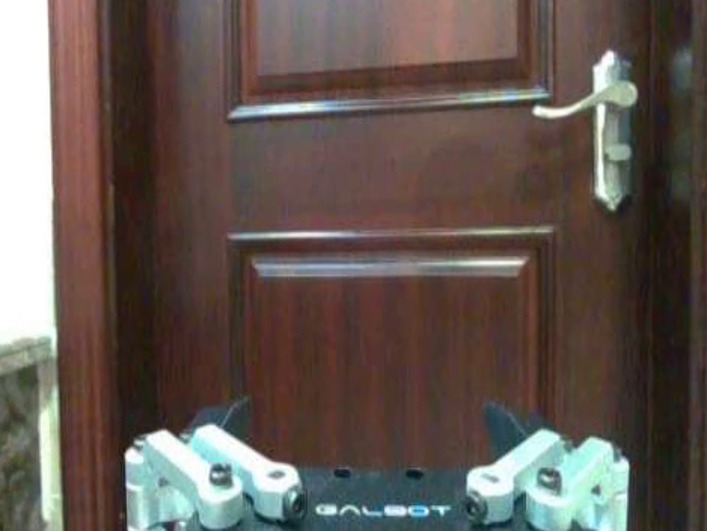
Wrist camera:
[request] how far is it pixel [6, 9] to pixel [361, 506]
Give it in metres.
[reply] 0.747 m.
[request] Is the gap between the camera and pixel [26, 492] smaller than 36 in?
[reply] Yes.
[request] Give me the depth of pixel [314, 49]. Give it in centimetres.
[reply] 67.8 cm.
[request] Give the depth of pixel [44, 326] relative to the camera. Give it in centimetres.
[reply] 61.6 cm.
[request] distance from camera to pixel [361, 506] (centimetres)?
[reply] 13.1 cm.
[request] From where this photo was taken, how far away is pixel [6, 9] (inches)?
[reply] 24.9 in.
